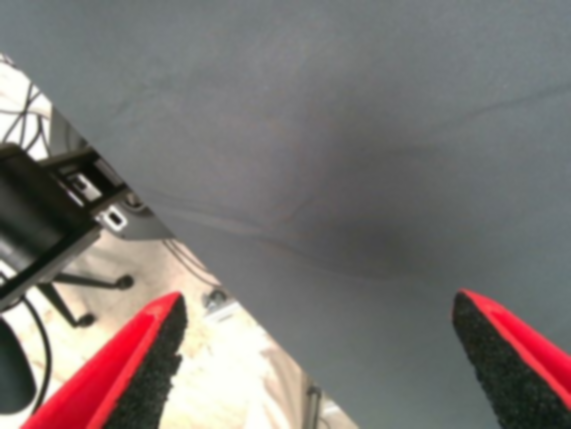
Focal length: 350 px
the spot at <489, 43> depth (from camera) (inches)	6.5
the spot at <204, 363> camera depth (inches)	67.3
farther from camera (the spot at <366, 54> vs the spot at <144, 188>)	spot at <144, 188>
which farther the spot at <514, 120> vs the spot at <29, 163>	spot at <29, 163>
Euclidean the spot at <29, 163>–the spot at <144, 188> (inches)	13.7
